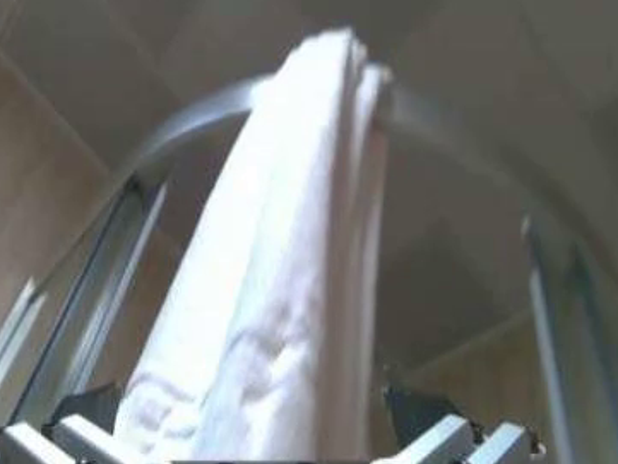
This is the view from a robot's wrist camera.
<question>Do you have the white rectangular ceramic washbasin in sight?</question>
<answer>no</answer>
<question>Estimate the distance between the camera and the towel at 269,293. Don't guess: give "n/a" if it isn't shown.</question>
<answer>about 0.327 m</answer>
